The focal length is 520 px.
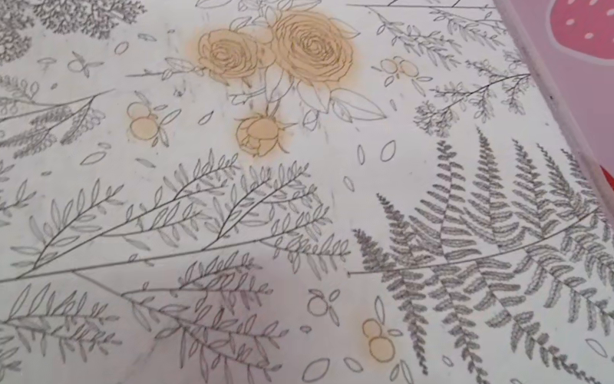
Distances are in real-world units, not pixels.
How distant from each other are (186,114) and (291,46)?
0.207 ft

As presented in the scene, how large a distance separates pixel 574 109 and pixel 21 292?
1.008ft

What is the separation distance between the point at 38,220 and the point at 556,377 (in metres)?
0.185

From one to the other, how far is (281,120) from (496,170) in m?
0.099

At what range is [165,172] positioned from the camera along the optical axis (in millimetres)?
182

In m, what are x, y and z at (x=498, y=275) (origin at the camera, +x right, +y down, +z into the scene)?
(0.071, 0.028, 0.213)

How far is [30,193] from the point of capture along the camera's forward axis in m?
0.161

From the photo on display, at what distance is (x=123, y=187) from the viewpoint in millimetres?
173

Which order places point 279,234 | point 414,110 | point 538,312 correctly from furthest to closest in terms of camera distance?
point 414,110, point 538,312, point 279,234

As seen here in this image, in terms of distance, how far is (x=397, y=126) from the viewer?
23.1 cm

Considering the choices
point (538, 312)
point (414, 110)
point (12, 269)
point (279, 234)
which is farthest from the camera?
point (414, 110)

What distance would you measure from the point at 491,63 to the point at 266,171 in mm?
146

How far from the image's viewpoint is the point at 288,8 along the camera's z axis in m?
0.243

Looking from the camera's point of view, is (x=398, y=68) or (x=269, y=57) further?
(x=398, y=68)

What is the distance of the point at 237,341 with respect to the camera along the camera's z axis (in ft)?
0.542

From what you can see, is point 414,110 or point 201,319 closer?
point 201,319

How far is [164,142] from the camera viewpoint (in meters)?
0.188

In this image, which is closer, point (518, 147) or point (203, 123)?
point (203, 123)

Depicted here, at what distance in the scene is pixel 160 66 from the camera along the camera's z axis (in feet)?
0.664

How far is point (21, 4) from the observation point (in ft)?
0.631

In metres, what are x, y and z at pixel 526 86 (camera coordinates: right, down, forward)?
(0.110, -0.052, 0.276)

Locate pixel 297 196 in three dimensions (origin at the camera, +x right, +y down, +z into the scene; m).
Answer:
(-0.005, 0.001, 0.197)

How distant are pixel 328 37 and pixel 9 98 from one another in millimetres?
142
